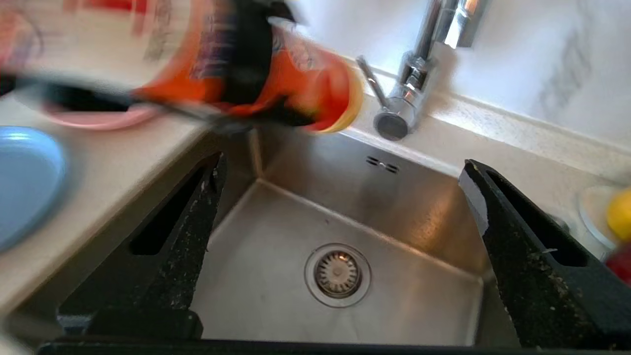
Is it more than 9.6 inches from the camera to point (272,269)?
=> Yes.
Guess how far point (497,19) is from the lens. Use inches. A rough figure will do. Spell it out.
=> Fifteen inches.
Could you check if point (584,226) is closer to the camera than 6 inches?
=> No.
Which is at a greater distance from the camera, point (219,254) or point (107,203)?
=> Point (219,254).
